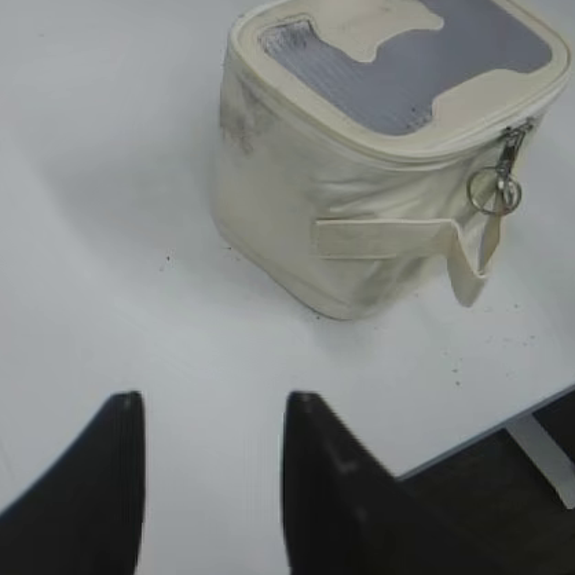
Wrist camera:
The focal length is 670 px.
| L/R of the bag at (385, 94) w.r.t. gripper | right |
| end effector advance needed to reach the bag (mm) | 260 |
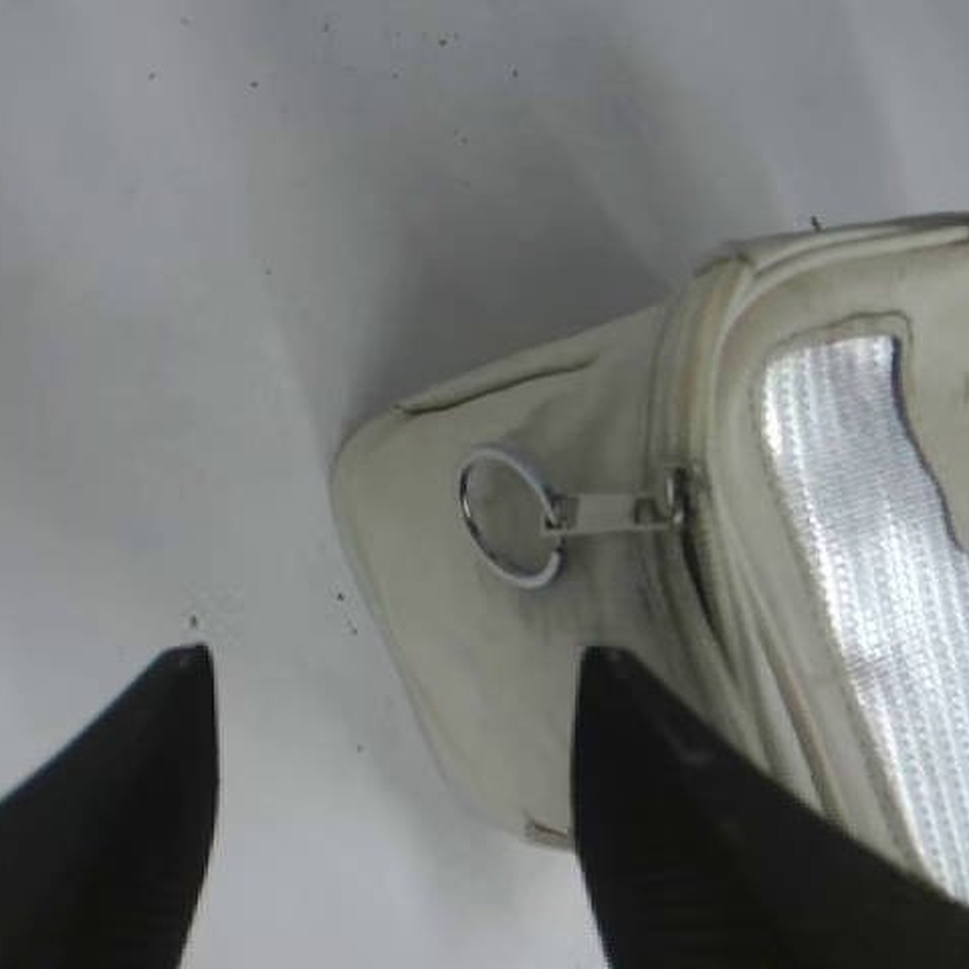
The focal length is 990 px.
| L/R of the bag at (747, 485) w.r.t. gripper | right |
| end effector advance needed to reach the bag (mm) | 57 |
